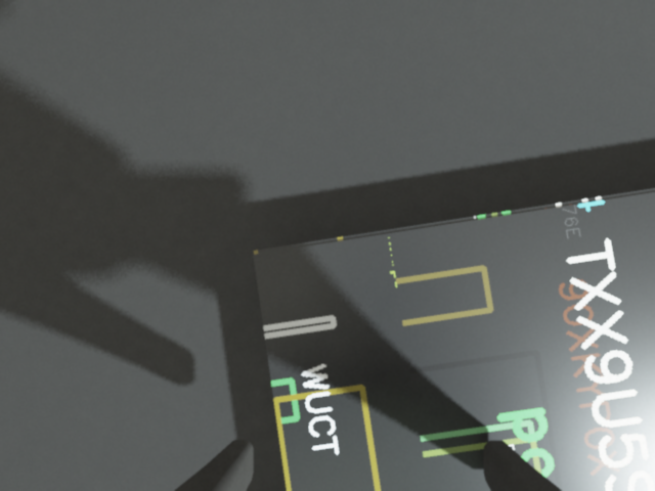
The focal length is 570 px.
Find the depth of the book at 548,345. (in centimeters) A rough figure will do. 13 centimeters
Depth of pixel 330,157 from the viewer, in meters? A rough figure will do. 0.17 meters
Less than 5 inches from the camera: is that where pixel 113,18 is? No
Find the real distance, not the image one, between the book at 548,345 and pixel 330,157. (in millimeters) 82 millimeters
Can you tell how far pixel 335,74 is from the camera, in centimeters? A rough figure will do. 17 centimeters
